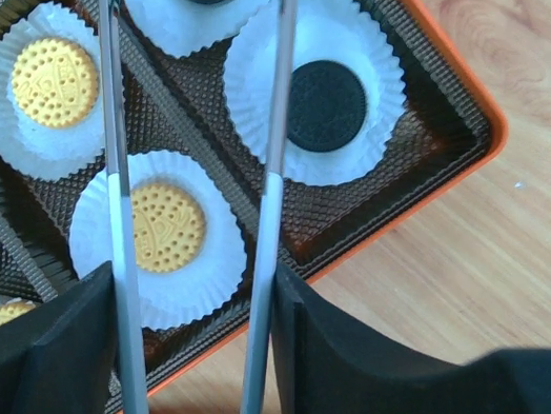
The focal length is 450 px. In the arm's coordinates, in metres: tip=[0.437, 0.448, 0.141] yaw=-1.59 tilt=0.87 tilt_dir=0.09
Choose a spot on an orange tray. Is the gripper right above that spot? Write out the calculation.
Orange tray: pixel (330, 213)
Going straight down, the gripper lands at: (225, 248)
Error right in the image: about 0.054 m
Error up in the image: about 0.018 m
Image right, in the arm's axes = (cos(yaw), sin(yaw)) = (cos(-1.59), sin(-1.59)) = (-0.019, -1.000)
Image up, in the arm's axes = (-sin(yaw), cos(yaw)) = (1.000, -0.019)
Move = error right * image right + error up * image up = 0.054 * (-0.019, -1.000) + 0.018 * (1.000, -0.019) = (0.017, -0.054) m
New position = tip + move = (0.437, 0.448) + (0.017, -0.054) = (0.454, 0.394) m
Distance to move = sqrt(0.017^2 + (-0.054)^2) = 0.057 m
Lined up (within 0.02 m)? 0.057 >= 0.02, so no
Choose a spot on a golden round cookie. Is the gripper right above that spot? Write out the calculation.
Golden round cookie: pixel (55, 79)
Going straight down, the gripper lands at: (225, 248)
Error right in the image: about -0.094 m
Error up in the image: about 0.091 m
Image right, in the arm's axes = (cos(yaw), sin(yaw)) = (cos(-1.59), sin(-1.59)) = (-0.019, -1.000)
Image up, in the arm's axes = (-sin(yaw), cos(yaw)) = (1.000, -0.019)
Move = error right * image right + error up * image up = -0.094 * (-0.019, -1.000) + 0.091 * (1.000, -0.019) = (0.093, 0.092) m
New position = tip + move = (0.437, 0.448) + (0.093, 0.092) = (0.530, 0.540) m
Distance to move = sqrt(0.093^2 + 0.092^2) = 0.131 m
Lined up (within 0.02 m)? 0.131 >= 0.02, so no
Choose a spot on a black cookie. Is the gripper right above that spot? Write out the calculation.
Black cookie: pixel (327, 95)
Going straight down, the gripper lands at: (225, 248)
Error right in the image: about 0.052 m
Error up in the image: about 0.077 m
Image right, in the arm's axes = (cos(yaw), sin(yaw)) = (cos(-1.59), sin(-1.59)) = (-0.019, -1.000)
Image up, in the arm's axes = (-sin(yaw), cos(yaw)) = (1.000, -0.019)
Move = error right * image right + error up * image up = 0.052 * (-0.019, -1.000) + 0.077 * (1.000, -0.019) = (0.076, -0.053) m
New position = tip + move = (0.437, 0.448) + (0.076, -0.053) = (0.513, 0.395) m
Distance to move = sqrt(0.076^2 + (-0.053)^2) = 0.093 m
Lined up (within 0.02 m)? 0.093 >= 0.02, so no
